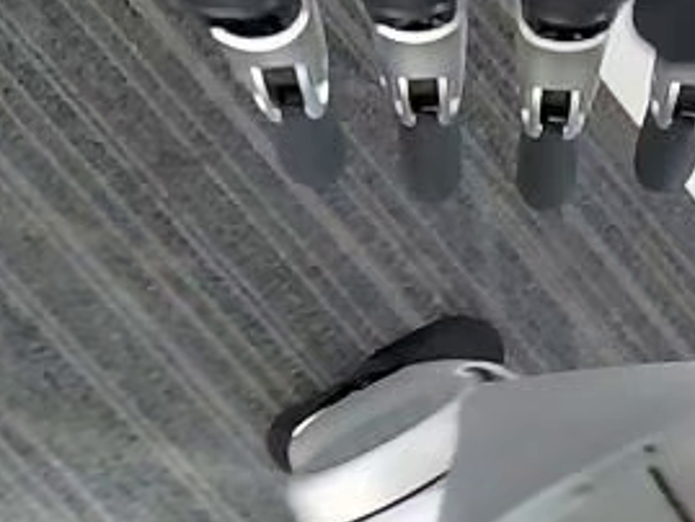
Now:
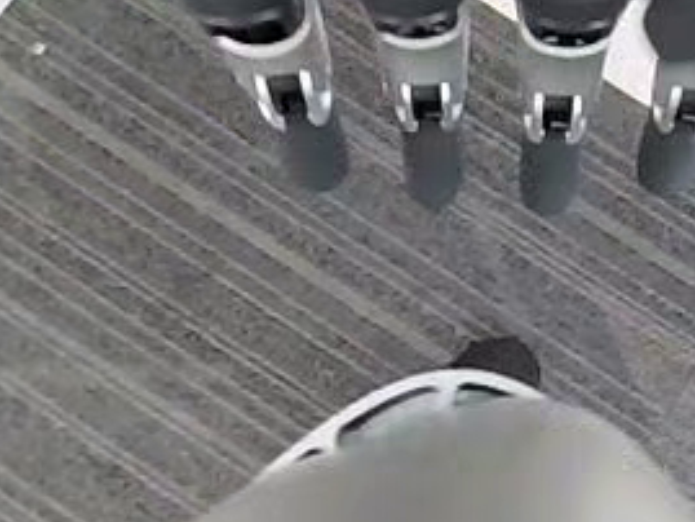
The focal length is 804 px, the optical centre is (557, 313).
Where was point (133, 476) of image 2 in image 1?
[49, 343]
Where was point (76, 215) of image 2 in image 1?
[74, 52]
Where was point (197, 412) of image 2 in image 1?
[142, 296]
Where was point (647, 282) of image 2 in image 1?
[617, 310]
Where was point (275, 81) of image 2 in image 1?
on the gripper
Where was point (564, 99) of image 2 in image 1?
on the gripper
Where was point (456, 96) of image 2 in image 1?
on the gripper
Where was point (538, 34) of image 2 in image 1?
on the gripper
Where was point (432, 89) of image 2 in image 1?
on the gripper
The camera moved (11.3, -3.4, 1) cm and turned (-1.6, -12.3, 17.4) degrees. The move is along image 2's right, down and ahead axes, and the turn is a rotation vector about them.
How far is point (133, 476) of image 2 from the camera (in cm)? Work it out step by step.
Match in image 1: (49, 343)
Lens distortion: small
Without the rotation = (49, 343) rotated by (1.6, 12.3, -17.4) degrees = (288, 430)
Shift in x = 288 − 133 = 155 px
Pixels from centre = 288 − 557 = -269 px
Depth = (focal length × move right − pixels from centre × move ahead) ÷ shift = (804 × 11.3 − (-269) × 1) ÷ 155 = (9085.2 − (-269)) ÷ 155 = 9354.2 ÷ 155 = 60.3 cm
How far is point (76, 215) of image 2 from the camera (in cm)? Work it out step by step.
Match in image 1: (74, 52)
Lens distortion: small
Without the rotation = (74, 52) rotated by (1.6, 12.3, -17.4) degrees = (229, 173)
Shift in x = 229 − 76 = 153 px
Pixels from centre = 229 − 557 = -328 px
Depth = (focal length × move right − pixels from centre × move ahead) ÷ shift = (804 × 11.3 − (-328) × 1) ÷ 153 = (9085.2 − (-328)) ÷ 153 = 9413.2 ÷ 153 = 61.5 cm
